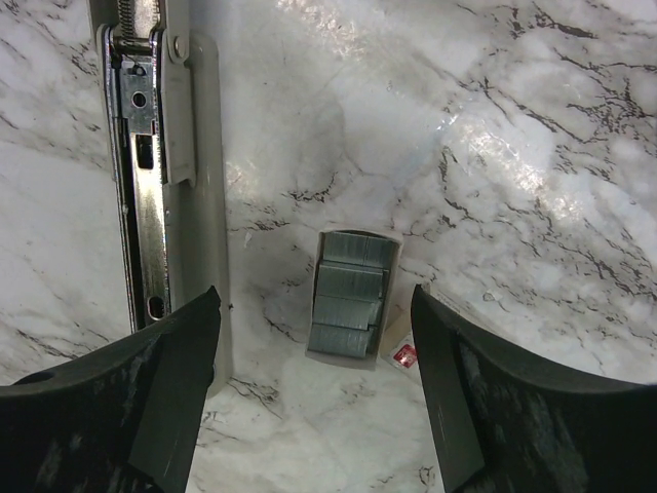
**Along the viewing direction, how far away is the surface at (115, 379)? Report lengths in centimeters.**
Approx. 7.7 centimeters

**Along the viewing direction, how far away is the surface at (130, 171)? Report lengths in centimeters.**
Approx. 13.0 centimeters

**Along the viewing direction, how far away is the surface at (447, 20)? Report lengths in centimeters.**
Approx. 13.1 centimeters

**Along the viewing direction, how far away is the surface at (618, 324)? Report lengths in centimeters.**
Approx. 16.5 centimeters

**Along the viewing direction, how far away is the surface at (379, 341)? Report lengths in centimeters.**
Approx. 15.9 centimeters

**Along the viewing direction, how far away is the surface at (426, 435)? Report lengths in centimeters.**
Approx. 19.2 centimeters

